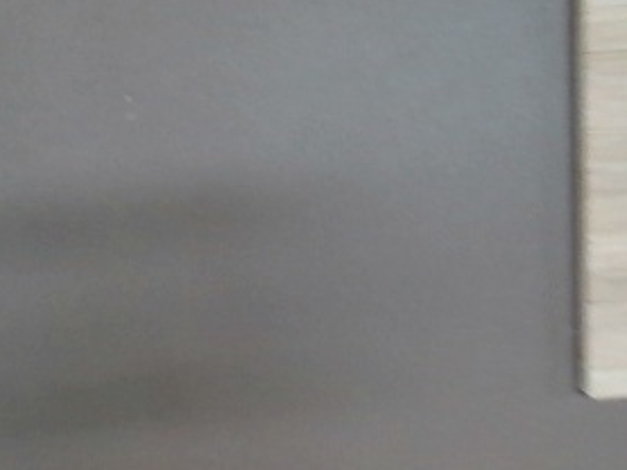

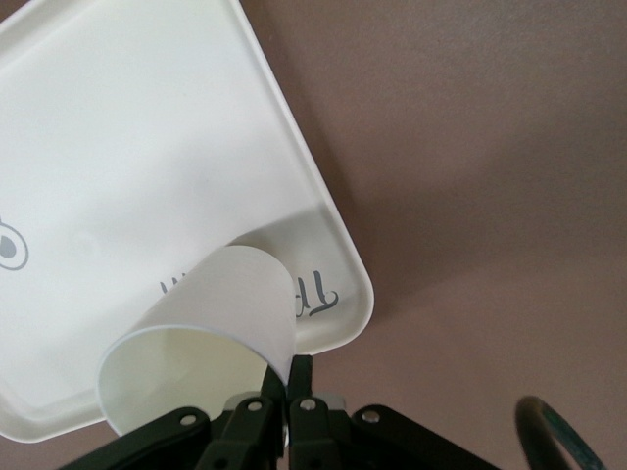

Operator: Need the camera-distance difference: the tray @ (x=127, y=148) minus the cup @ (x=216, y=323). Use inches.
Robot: 3
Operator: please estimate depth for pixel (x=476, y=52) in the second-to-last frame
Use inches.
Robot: 18
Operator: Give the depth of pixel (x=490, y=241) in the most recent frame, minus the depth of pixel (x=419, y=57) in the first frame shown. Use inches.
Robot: -11
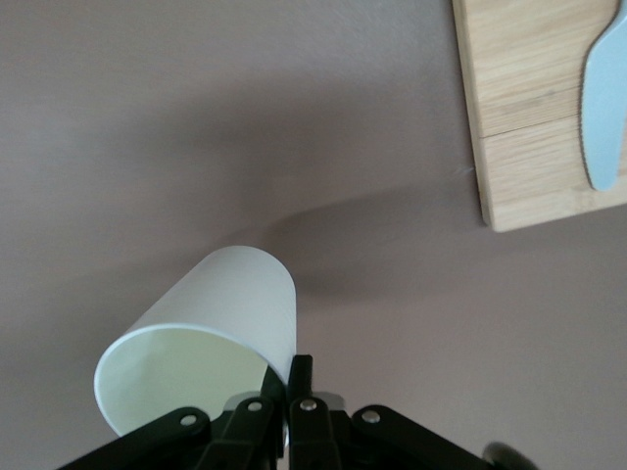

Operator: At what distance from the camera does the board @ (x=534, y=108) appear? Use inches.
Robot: 7
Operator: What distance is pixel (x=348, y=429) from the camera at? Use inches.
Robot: 4
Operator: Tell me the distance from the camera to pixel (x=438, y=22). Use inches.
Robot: 7
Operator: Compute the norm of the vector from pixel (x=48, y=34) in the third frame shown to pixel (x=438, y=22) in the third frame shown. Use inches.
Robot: 8
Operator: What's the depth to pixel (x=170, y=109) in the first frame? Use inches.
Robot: 19
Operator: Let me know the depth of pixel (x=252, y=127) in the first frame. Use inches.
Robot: 19
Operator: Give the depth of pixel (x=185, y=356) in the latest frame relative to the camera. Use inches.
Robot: 7
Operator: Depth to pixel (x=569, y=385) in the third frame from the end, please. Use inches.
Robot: 19
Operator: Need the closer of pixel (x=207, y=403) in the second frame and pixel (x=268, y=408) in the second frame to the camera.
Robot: pixel (x=268, y=408) in the second frame
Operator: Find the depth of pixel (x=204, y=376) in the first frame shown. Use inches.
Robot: 19
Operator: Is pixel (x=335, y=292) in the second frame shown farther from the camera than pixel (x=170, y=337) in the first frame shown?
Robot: no
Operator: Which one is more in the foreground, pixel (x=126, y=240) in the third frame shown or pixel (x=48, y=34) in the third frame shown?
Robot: pixel (x=48, y=34) in the third frame shown
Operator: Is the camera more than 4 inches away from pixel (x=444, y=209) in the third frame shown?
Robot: yes
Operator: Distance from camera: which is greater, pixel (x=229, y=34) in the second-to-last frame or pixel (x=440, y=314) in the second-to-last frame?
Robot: pixel (x=440, y=314) in the second-to-last frame
